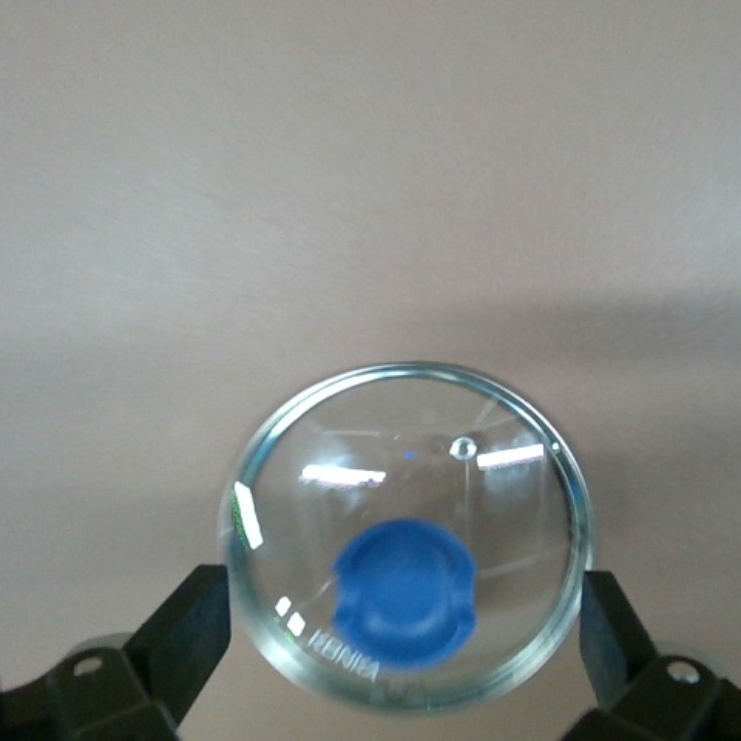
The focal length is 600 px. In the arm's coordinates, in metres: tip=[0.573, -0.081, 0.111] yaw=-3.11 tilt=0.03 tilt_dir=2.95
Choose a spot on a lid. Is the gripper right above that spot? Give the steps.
Lid: pixel (405, 521)
Spot straight below the gripper: (410, 524)
Error right in the picture ≈ -0.002 m
Error up in the picture ≈ -0.001 m
Picture right, in the arm's axes = (cos(yaw), sin(yaw)) = (cos(-3.11), sin(-3.11)) = (-1.000, -0.032)
Picture up, in the arm's axes = (-sin(yaw), cos(yaw)) = (0.032, -1.000)
Move = error right × picture right + error up × picture up = -0.002 × (-1.000, -0.032) + (-0.001) × (0.032, -1.000) = (0.002, 0.001) m
Target = tip + move = (0.573, -0.081) + (0.002, 0.001) = (0.575, -0.080) m
Length of the move = √(0.002² + 0.001²) = 0.002 m
Lined up (within 0.02 m)? 0.002 < 0.02, so yes
